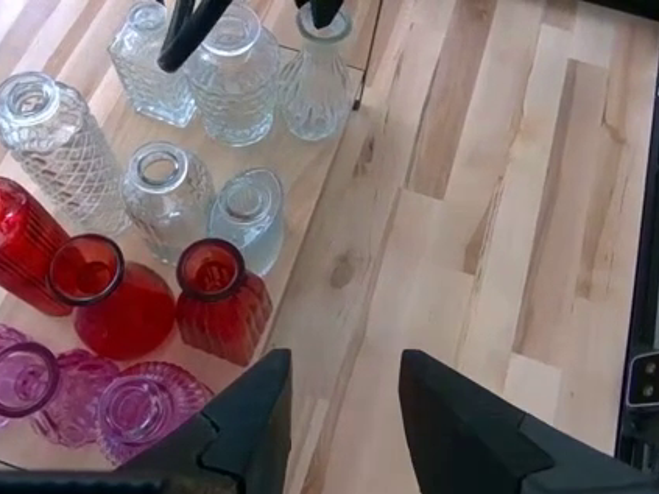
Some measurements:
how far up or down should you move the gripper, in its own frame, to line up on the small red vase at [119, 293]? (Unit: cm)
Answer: Move 4.9 centimetres down.
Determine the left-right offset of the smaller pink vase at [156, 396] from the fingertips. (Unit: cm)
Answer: Just about 8.3 centimetres left.
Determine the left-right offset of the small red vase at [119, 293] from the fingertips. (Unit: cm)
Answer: Just about 12.0 centimetres left.
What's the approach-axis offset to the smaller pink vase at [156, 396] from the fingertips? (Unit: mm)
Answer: Approximately 113 millimetres.
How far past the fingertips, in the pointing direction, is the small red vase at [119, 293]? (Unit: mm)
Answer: Roughly 177 millimetres.
